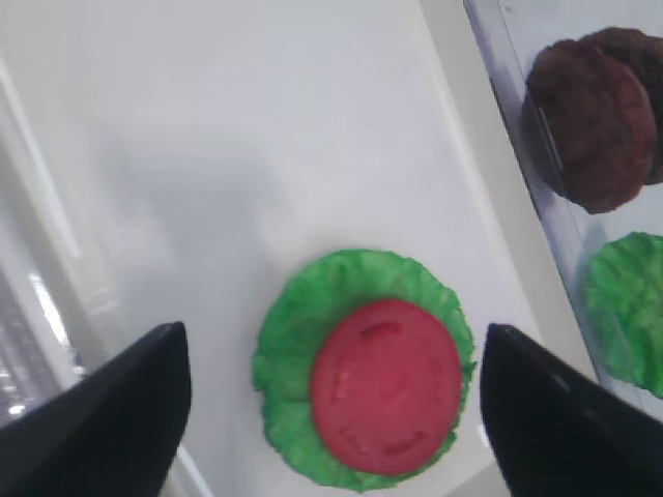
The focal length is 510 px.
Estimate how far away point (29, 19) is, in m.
0.225
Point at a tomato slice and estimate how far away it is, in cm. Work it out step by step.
Position in the image: (387, 372)
Edge pixels: (386, 299), (386, 474)
Size in pixels = 474 - 299 = 175 px
True size ≈ 7.3 cm
Depth = focal length × true size / size in pixels = 510 × 7.3 / 175 = 21.3 cm
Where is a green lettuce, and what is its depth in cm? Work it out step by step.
Position in the image: (625, 274)
Edge pixels: (624, 237), (624, 380)
Size in pixels = 380 - 237 = 143 px
True size ≈ 9.3 cm
Depth = focal length × true size / size in pixels = 510 × 9.3 / 143 = 33.2 cm
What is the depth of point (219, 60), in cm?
25.2
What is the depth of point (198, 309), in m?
0.246
